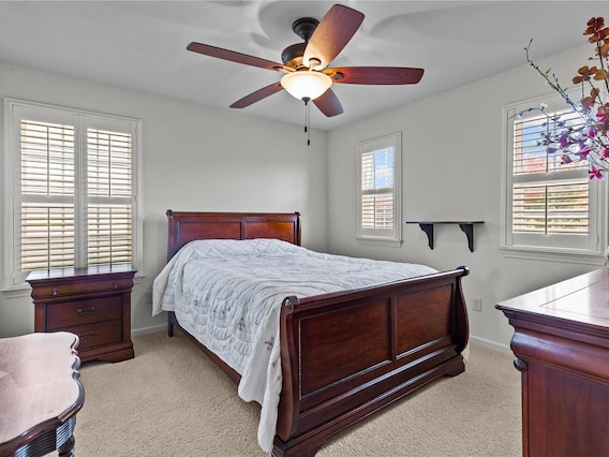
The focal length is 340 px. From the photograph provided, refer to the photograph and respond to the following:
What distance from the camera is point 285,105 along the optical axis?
405 cm

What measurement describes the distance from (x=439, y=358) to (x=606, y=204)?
171 centimetres

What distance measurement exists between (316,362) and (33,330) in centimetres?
270

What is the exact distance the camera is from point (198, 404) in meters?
2.28

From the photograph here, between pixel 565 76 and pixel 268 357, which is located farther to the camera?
pixel 565 76

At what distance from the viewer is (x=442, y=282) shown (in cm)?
264

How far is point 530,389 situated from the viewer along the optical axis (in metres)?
0.91

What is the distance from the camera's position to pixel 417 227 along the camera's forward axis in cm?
394

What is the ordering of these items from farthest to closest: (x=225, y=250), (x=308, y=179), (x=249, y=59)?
(x=308, y=179), (x=225, y=250), (x=249, y=59)

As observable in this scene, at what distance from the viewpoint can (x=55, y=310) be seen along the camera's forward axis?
2.72 meters

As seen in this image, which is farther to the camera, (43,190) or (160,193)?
(160,193)

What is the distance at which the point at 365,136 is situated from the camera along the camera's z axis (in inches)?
180

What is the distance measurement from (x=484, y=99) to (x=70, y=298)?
4144 millimetres

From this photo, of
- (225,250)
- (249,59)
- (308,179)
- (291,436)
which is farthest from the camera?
(308,179)

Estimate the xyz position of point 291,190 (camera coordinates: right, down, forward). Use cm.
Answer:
(-20, -54, 482)

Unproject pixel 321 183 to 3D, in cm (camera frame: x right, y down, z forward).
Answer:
(25, -68, 517)

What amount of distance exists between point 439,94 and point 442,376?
110 inches

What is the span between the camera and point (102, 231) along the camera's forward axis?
11.2 feet

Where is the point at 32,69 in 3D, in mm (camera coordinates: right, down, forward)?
(-2506, -1467, 3058)

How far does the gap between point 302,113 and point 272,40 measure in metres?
1.82

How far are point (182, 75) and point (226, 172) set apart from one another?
1.27 meters

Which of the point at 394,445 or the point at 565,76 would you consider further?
the point at 565,76

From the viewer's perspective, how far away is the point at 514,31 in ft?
8.13
